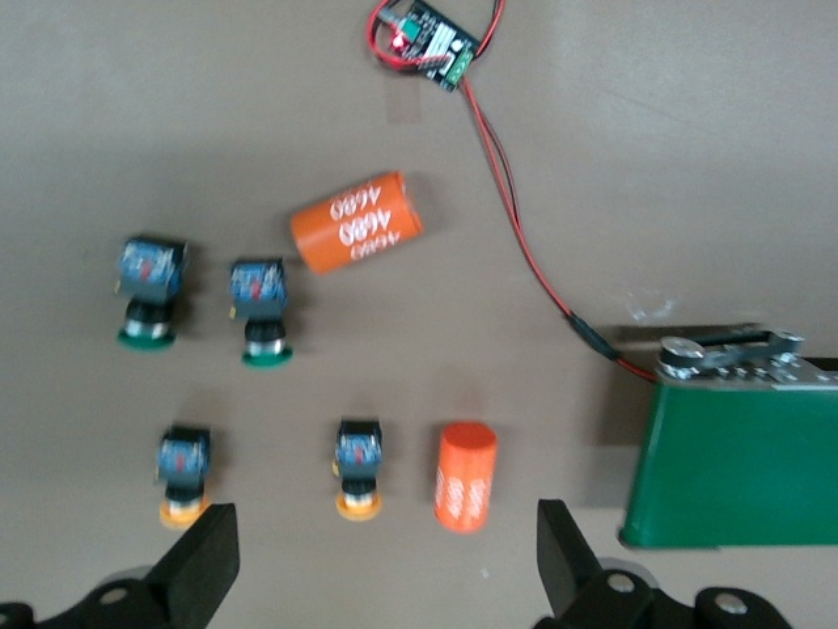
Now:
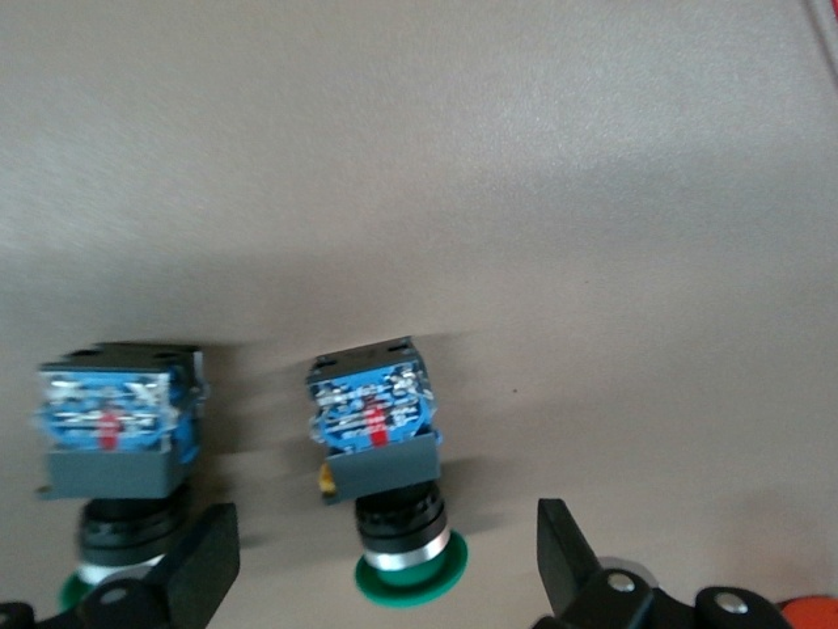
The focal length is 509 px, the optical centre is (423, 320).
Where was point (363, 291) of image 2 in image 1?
[262, 233]
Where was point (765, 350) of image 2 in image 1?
[450, 296]
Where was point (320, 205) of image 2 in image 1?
[247, 192]
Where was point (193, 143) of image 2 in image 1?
[194, 156]
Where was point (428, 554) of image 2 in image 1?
[274, 353]
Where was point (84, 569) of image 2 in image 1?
[127, 326]
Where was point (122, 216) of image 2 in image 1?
[159, 181]
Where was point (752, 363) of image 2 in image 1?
[444, 301]
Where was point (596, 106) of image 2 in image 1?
[376, 171]
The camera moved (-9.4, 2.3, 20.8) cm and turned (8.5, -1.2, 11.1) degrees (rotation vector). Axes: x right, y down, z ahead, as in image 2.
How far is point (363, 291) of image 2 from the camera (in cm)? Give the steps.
Same point in image 1: (262, 233)
Lens distortion: small
Corrected for the turn = (262, 233) rotated by (-8.5, 1.2, -11.1) degrees = (269, 340)
Disparity in x = 269 - 363 = -94 px
Pixels from centre = 269 - 423 = -154 px
Depth = (focal length * move right - pixels from centre * move ahead) / disparity = (509 * (-9.4) - (-154) * 20.8) / (-94) = (-4784.6 - (-3203.2)) / (-94) = -1581.4 / (-94) = 16.8 cm
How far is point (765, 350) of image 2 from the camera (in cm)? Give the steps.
Same point in image 1: (450, 296)
Lens distortion: small
Corrected for the turn = (450, 296) rotated by (-8.5, 1.2, -11.1) degrees = (463, 365)
Disparity in x = 463 - 765 = -302 px
Pixels from centre = 463 - 423 = 40 px
Depth = (focal length * move right - pixels from centre * move ahead) / disparity = (509 * (-9.4) - 40 * 20.8) / (-302) = (-4784.6 - 832) / (-302) = -5616.6 / (-302) = 18.6 cm
